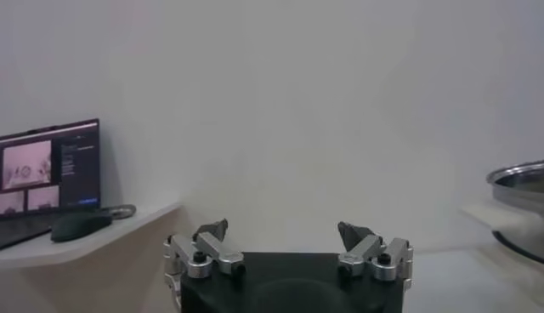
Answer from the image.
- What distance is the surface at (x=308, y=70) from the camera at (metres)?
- The surface at (x=308, y=70) sits about 0.69 m away.
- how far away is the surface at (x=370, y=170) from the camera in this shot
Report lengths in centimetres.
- 68 cm from the camera.
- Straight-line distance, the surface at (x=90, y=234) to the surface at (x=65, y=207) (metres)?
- It's about 0.34 m.
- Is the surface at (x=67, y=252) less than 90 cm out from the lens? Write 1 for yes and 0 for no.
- 1
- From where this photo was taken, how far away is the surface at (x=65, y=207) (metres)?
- I'd estimate 0.76 m.
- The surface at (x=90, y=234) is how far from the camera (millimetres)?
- That's 517 mm.
